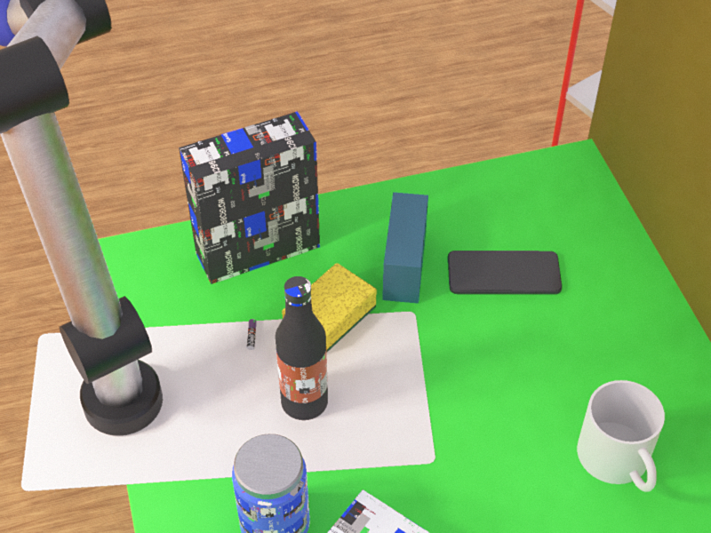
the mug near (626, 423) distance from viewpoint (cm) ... 146
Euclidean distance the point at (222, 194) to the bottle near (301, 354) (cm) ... 26
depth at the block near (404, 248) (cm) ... 156
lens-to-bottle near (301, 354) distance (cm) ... 137
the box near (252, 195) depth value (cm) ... 152
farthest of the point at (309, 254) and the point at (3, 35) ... point at (309, 254)
